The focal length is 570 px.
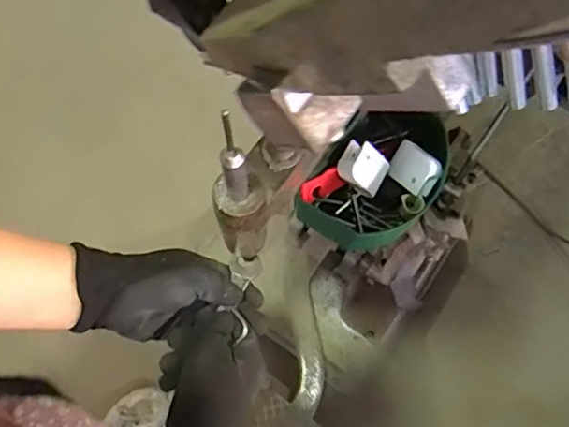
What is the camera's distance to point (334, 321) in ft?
4.020

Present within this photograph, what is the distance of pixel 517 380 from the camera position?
48.97 inches

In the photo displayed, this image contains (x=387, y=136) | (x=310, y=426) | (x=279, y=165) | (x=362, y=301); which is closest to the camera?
(x=279, y=165)

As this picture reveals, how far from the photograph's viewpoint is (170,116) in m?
2.044

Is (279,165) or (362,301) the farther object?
(362,301)

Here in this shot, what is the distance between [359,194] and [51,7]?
71.61 inches

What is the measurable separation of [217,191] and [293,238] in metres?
0.795

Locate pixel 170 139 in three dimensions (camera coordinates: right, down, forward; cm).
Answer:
(-41.2, -27.0, 206.1)

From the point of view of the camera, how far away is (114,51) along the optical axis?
6.553ft

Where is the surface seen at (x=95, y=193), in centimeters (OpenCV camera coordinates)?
(-68.1, -7.3, 206.4)

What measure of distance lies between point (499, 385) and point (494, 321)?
0.595 feet

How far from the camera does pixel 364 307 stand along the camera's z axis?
1.203 meters

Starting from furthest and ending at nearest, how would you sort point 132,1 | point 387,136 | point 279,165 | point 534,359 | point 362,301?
point 132,1
point 534,359
point 362,301
point 387,136
point 279,165

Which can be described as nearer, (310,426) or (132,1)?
(310,426)

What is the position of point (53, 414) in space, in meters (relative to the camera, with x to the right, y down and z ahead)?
(-0.300, 0.262, 0.745)

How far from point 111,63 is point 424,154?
174.8cm

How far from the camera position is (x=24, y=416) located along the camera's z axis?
69.3 centimetres

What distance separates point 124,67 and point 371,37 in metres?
2.053

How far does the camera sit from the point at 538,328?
4.442ft

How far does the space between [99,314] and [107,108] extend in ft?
5.768

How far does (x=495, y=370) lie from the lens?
1.256 meters

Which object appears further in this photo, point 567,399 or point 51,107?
point 51,107

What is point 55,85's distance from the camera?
2.012 m
